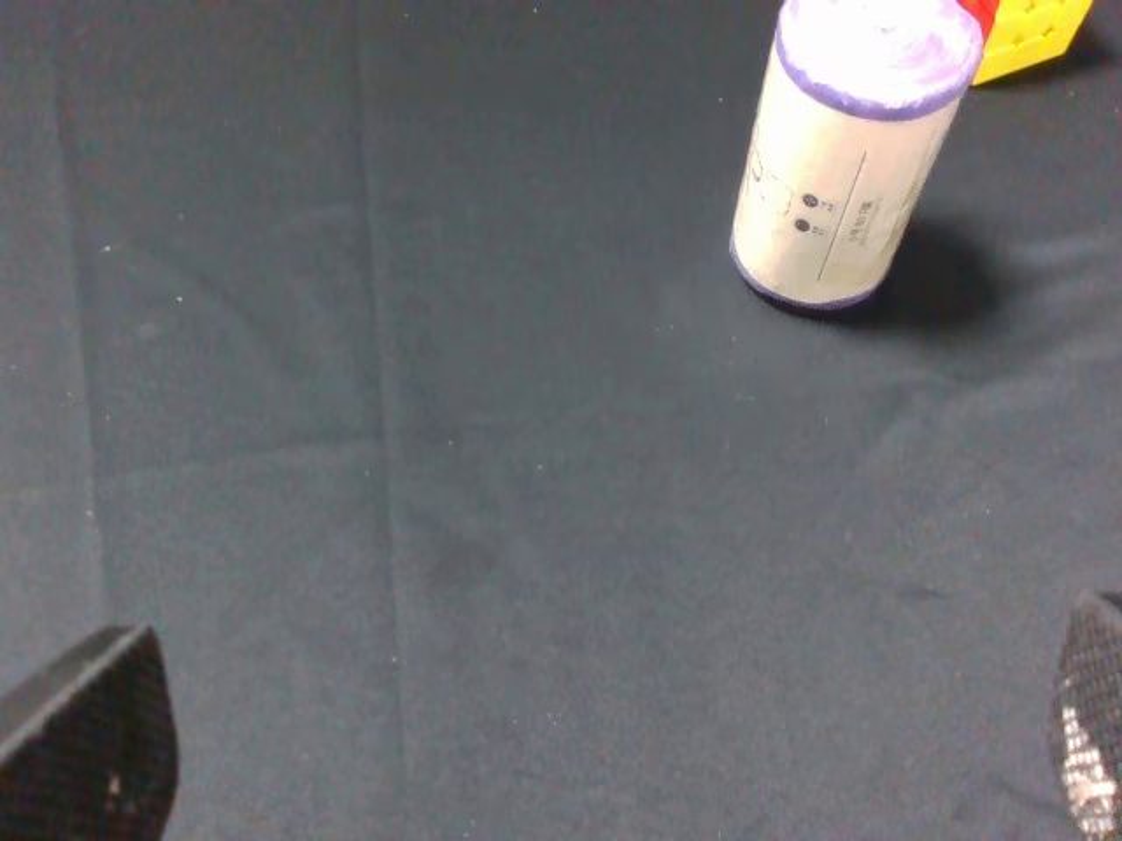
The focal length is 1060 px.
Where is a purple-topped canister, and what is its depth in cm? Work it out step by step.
Location: (866, 79)
Endpoints: (753, 125), (931, 166)
Apparent size = √((931 - 753)² + (166 - 125)²) = 183 px
True size ≈ 6.2 cm
Distance from the camera = focal length · true size / apparent size = 1060 · 6.2 / 183 = 35.9 cm
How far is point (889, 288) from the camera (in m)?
0.438
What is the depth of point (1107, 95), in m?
0.497
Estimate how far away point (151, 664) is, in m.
0.105
